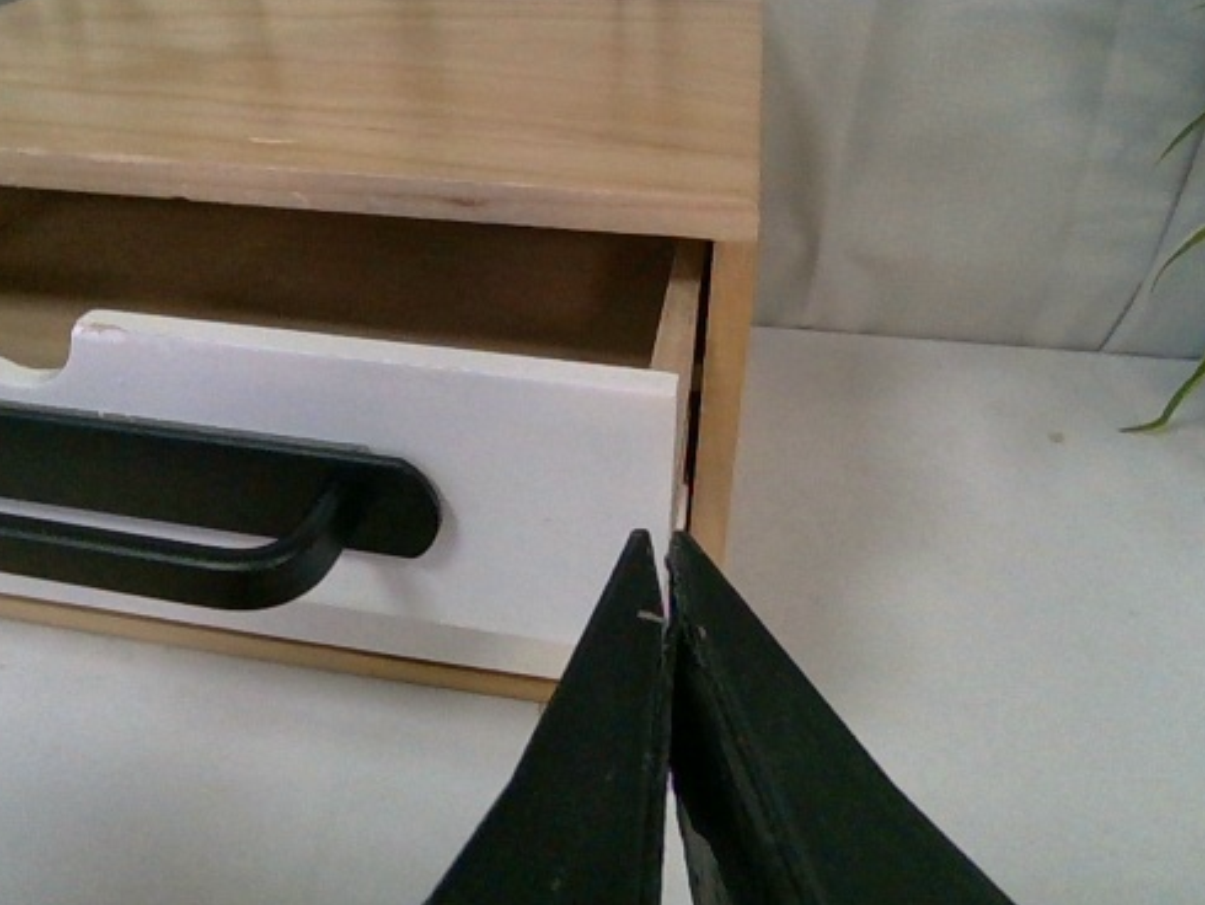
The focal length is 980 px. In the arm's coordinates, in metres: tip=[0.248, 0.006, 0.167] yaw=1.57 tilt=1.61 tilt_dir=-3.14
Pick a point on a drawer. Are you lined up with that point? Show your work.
Drawer: pixel (463, 387)
Going straight down, the gripper lands: below the picture
Error right in the picture ≈ -0.029 m
Error up in the picture ≈ 0.098 m
Picture right, in the arm's axes = (cos(yaw), sin(yaw)) = (cos(1.57), sin(1.57)) = (0.001, 1.000)
Picture up, in the arm's axes = (-sin(yaw), cos(yaw)) = (-1.000, 0.001)
Move = error right × picture right + error up × picture up = -0.029 × (0.001, 1.000) + 0.098 × (-1.000, 0.001) = (-0.098, -0.029) m
New position = tip + move = (0.248, 0.006) + (-0.098, -0.029) = (0.150, -0.023) m
Distance to move = √((-0.098)² + (-0.029)²) = 0.102 m
Lined up (within 0.02 m)? 0.102 ≥ 0.02, so no
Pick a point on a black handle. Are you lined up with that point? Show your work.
Black handle: pixel (316, 497)
Going straight down, the gripper lands: below the picture
Error right in the picture ≈ -0.064 m
Error up in the picture ≈ 0.098 m
Picture right, in the arm's axes = (cos(yaw), sin(yaw)) = (cos(1.57), sin(1.57)) = (0.001, 1.000)
Picture up, in the arm's axes = (-sin(yaw), cos(yaw)) = (-1.000, 0.001)
Move = error right × picture right + error up × picture up = -0.064 × (0.001, 1.000) + 0.098 × (-1.000, 0.001) = (-0.098, -0.064) m
New position = tip + move = (0.248, 0.006) + (-0.098, -0.064) = (0.150, -0.058) m
Distance to move = √((-0.098)² + (-0.064)²) = 0.117 m
Lined up (within 0.02 m)? 0.117 ≥ 0.02, so no
